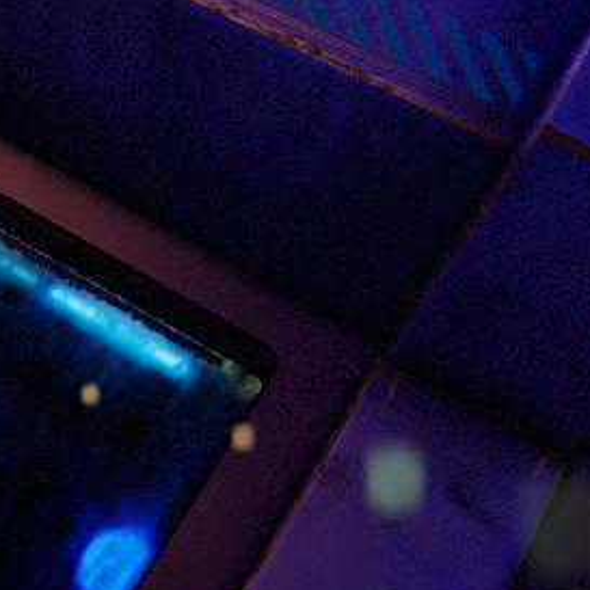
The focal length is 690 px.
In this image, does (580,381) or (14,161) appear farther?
(14,161)

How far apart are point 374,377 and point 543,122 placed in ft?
1.92

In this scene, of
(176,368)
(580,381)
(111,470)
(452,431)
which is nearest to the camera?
(580,381)

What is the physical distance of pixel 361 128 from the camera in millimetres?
1383

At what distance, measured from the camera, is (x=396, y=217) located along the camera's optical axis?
1.46 metres

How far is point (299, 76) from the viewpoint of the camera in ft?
4.49

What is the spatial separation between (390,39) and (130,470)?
1.05 metres

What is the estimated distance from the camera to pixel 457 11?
142 centimetres

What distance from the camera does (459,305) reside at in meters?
1.37

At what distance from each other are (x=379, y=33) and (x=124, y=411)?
979mm

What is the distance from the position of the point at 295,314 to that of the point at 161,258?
0.35 m

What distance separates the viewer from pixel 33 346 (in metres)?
1.72

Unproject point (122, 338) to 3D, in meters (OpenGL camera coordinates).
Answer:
(-0.46, -0.12, -1.77)

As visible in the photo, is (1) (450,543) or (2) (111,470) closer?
(1) (450,543)

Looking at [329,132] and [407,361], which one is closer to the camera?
[329,132]

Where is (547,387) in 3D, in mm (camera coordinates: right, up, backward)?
(456, -188, -1404)

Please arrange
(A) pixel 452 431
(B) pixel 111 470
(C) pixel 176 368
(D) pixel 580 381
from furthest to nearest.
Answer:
(C) pixel 176 368 → (B) pixel 111 470 → (A) pixel 452 431 → (D) pixel 580 381

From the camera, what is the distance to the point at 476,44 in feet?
4.55

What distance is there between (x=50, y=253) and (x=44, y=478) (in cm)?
62

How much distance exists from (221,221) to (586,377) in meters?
0.81

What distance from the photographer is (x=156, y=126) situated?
157 centimetres

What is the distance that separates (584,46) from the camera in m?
1.23

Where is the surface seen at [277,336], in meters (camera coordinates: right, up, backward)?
(-0.05, -0.11, -1.65)
